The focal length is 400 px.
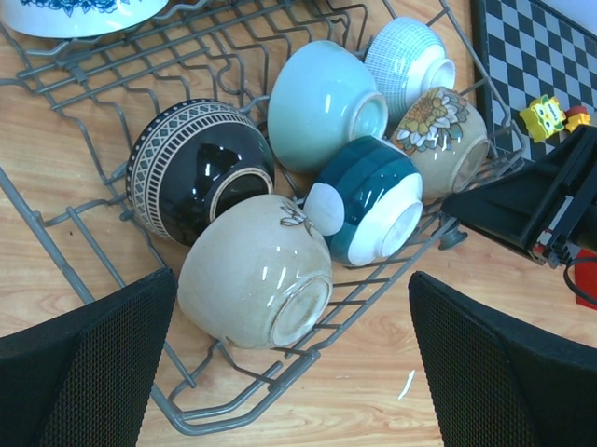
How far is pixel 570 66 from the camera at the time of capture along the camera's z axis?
661 mm

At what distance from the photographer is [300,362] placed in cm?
26.7

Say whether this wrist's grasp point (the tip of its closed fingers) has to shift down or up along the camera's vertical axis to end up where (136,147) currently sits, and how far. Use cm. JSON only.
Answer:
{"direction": "up", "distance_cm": 7.0}

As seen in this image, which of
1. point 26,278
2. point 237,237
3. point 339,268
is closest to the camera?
point 237,237

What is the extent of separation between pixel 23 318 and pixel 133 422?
0.218m

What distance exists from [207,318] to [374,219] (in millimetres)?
140

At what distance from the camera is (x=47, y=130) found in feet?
1.007

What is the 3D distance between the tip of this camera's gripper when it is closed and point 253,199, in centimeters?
12.9

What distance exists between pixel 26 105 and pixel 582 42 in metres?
0.832

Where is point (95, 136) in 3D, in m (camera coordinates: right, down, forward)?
(-0.165, -0.071, 0.323)

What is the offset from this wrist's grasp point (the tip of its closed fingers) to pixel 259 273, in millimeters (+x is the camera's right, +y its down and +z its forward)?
(-20, 10, 97)

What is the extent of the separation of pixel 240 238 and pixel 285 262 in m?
0.032

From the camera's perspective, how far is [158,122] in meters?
0.262

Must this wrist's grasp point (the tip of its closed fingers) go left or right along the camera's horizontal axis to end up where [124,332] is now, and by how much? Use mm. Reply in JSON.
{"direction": "left", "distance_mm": 42}

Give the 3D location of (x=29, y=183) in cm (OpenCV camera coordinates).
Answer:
(-20.0, -2.9, 29.3)

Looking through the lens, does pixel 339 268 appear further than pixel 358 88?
Yes

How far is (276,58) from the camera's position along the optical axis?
16.55 inches

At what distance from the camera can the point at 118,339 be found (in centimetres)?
10.0

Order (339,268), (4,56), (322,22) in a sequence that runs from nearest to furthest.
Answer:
(4,56) < (339,268) < (322,22)

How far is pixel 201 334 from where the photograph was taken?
0.326 m

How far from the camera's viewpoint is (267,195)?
0.281m

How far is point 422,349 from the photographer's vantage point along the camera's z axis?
133 millimetres

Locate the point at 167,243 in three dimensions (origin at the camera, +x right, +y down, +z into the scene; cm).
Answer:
(-10.8, 1.6, 32.9)

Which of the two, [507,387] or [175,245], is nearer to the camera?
[507,387]

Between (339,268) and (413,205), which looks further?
(339,268)

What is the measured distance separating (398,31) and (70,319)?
0.392 m

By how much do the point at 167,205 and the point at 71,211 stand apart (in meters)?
0.091
